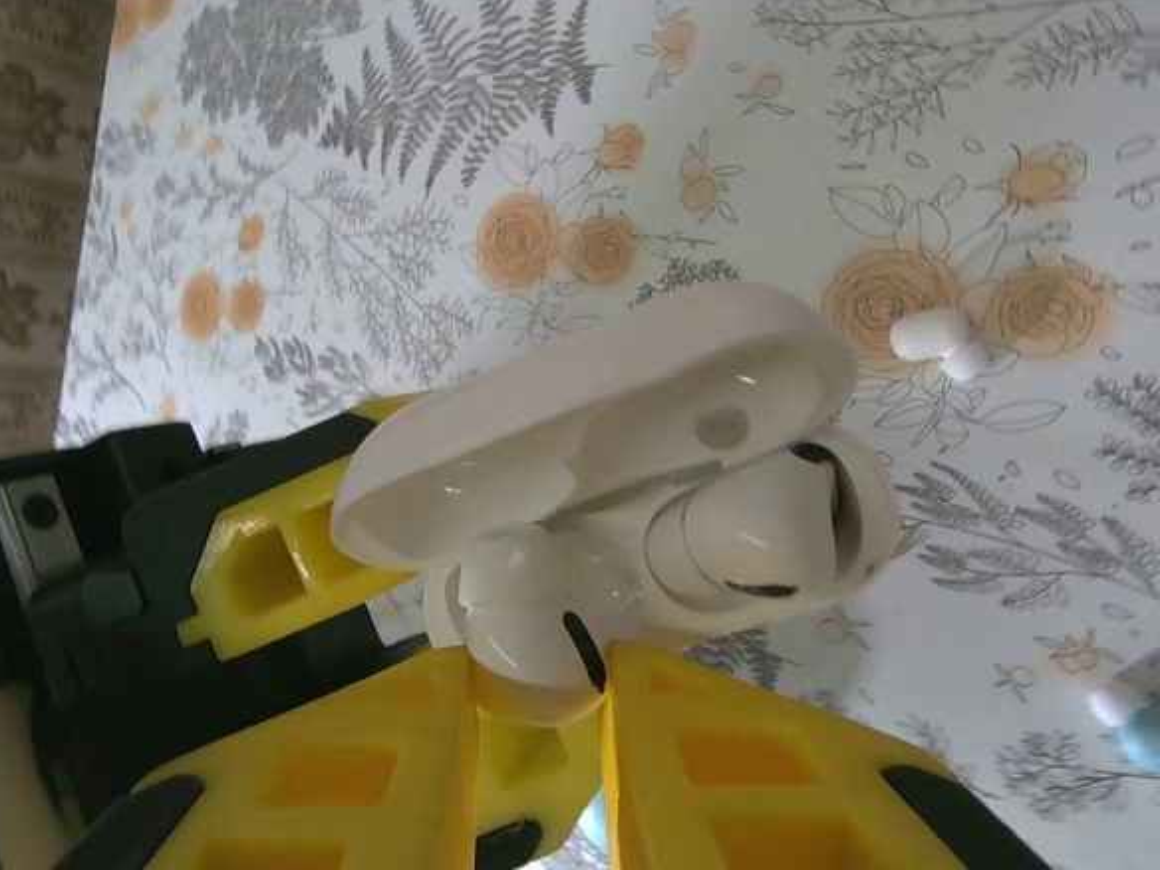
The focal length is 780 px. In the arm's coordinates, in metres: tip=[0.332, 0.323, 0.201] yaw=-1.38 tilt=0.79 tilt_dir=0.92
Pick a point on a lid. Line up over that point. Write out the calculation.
Lid: at (644, 396)
Where the gripper would land: (539, 688)
Error right in the picture ≈ 0.021 m
Error up in the picture ≈ 0.033 m
Picture right, in the arm's axes = (cos(yaw), sin(yaw)) = (cos(-1.38), sin(-1.38)) = (0.190, -0.982)
Picture up, in the arm's axes = (-sin(yaw), cos(yaw)) = (0.982, 0.190)
Move = error right · picture right + error up · picture up = 0.021 · (0.190, -0.982) + 0.033 · (0.982, 0.190) = (0.036, -0.014) m
New position = tip + move = (0.332, 0.323) + (0.036, -0.014) = (0.368, 0.309) m
Distance to move = √(0.036² + (-0.014)²) = 0.039 m
Lined up already (within 0.02 m)? 0.039 ≥ 0.02, so no
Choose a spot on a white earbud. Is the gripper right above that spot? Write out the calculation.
White earbud: at (529, 638)
Where the gripper would land: (539, 688)
Error right in the picture ≈ 0.004 m
Error up in the picture ≈ 0.007 m
Picture right, in the arm's axes = (cos(yaw), sin(yaw)) = (cos(-1.38), sin(-1.38)) = (0.190, -0.982)
Picture up, in the arm's axes = (-sin(yaw), cos(yaw)) = (0.982, 0.190)
Move = error right · picture right + error up · picture up = 0.004 · (0.190, -0.982) + 0.007 · (0.982, 0.190) = (0.008, -0.003) m
New position = tip + move = (0.332, 0.323) + (0.008, -0.003) = (0.340, 0.320) m
Distance to move = √(0.008² + (-0.003)²) = 0.009 m
Lined up (within 0.02 m)? 0.009 < 0.02, so yes
